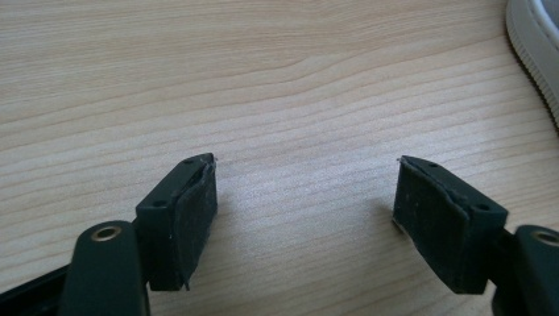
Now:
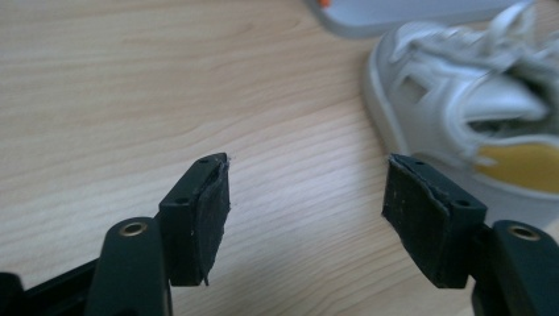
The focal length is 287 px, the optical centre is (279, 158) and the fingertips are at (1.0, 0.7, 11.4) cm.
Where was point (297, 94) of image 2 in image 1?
[421, 30]
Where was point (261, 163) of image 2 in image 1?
[380, 106]
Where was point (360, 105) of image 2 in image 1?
[505, 47]
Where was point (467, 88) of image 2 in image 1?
out of view
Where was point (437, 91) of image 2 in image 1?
out of view
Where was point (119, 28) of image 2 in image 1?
out of view
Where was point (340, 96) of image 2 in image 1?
[478, 36]
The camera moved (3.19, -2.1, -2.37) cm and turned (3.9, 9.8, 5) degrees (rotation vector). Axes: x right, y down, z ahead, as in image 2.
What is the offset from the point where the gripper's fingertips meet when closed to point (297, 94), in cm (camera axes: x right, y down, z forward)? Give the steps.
Match in image 1: (421, 30)
Lens distortion: small
With the camera's turn undone = (421, 30) rotated by (-3.9, -9.8, -5) degrees = (352, 51)
Shift in x = 352 - 297 = 55 px
Pixels from centre = 352 - 279 = 73 px
Depth = (focal length * move right - pixels from centre * move ahead) / shift = (287 * 3.19 - 73 * (-2.37)) / 55 = (915.53 - (-173.01)) / 55 = 1088.54 / 55 = 19.8 cm
Right of the camera = (x - centre x) * depth / focal length = (297 - 279) * 19.8 / 287 = 1.2 cm
Down from the camera = (y - centre y) * depth / focal length = (94 - 158) * 19.8 / 287 = -4.4 cm
Offset = (right, down, depth) - fingertips = (1.2, -4.4, 19.8) - (1.0, 0.7, 11.4) = (0.2, -5.1, 8.4) cm
Is that point where the fingertips would close? no
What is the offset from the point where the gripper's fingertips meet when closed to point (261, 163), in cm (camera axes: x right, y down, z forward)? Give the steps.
Match in image 1: (380, 106)
Lens distortion: small
With the camera's turn undone = (380, 106) rotated by (-3.9, -9.8, -5) degrees = (323, 122)
Shift in x = 323 - 261 = 62 px
Pixels from centre = 323 - 279 = 44 px
Depth = (focal length * move right - pixels from centre * move ahead) / shift = (287 * 3.19 - 44 * (-2.37)) / 62 = (915.53 - (-104.28)) / 62 = 1019.81 / 62 = 16.4 cm
Right of the camera = (x - centre x) * depth / focal length = (261 - 279) * 16.4 / 287 = -1.0 cm
Down from the camera = (y - centre y) * depth / focal length = (163 - 158) * 16.4 / 287 = 0.3 cm
Offset = (right, down, depth) - fingertips = (-1.0, 0.3, 16.4) - (1.0, 0.7, 11.4) = (-2.0, -0.4, 5.0) cm
Is that point where the fingertips would close? no
